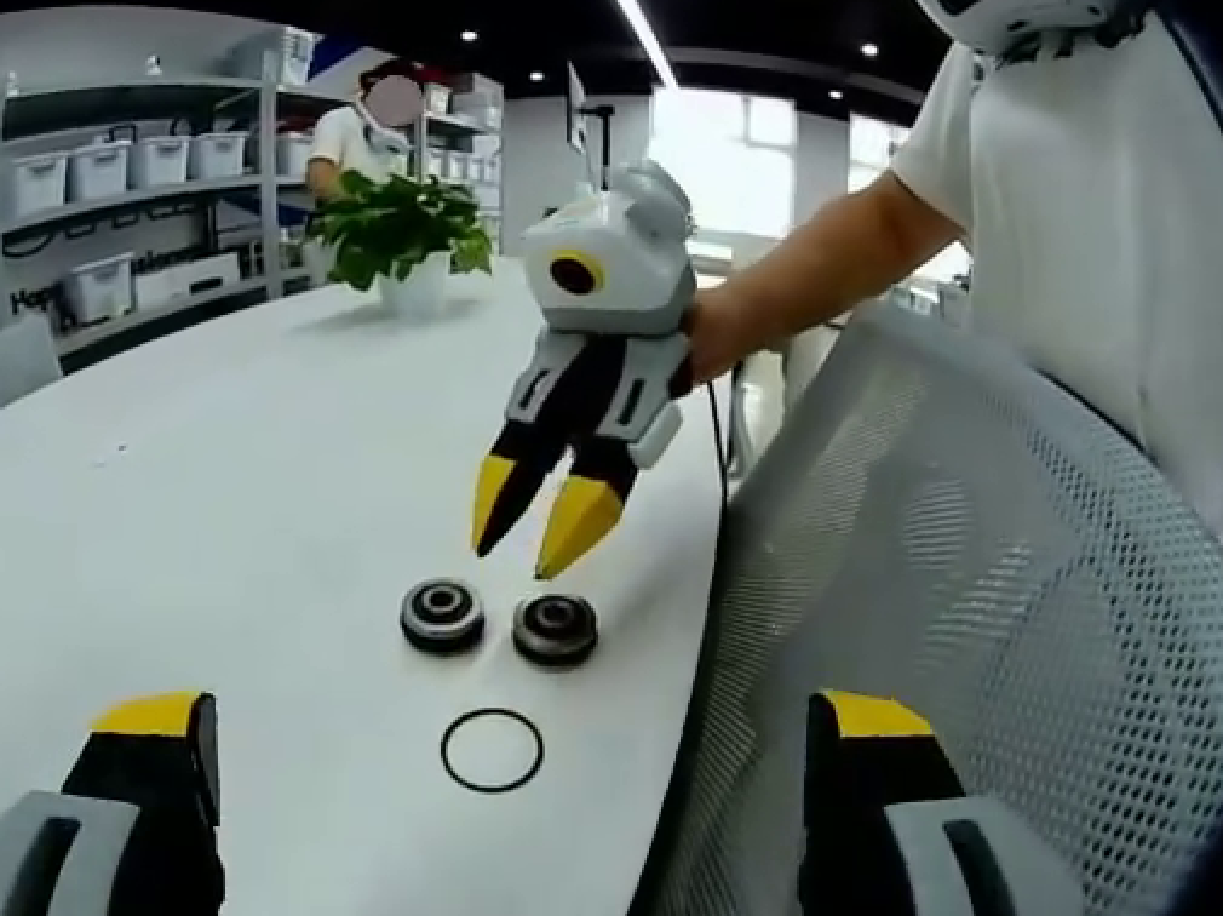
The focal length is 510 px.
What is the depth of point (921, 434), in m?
0.196
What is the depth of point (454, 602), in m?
0.256
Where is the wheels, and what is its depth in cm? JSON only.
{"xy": [439, 614], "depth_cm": 24.9}
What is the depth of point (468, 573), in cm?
30.7
